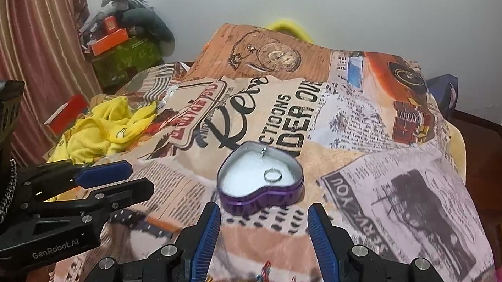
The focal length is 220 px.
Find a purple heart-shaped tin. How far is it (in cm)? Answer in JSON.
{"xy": [257, 178], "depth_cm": 26.3}
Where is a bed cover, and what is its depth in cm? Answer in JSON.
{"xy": [358, 117], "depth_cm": 36.5}
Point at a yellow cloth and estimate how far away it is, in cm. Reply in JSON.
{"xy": [109, 128], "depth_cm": 52.3}
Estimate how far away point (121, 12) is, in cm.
107.1
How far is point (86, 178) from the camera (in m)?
0.14
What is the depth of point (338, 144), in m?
0.32
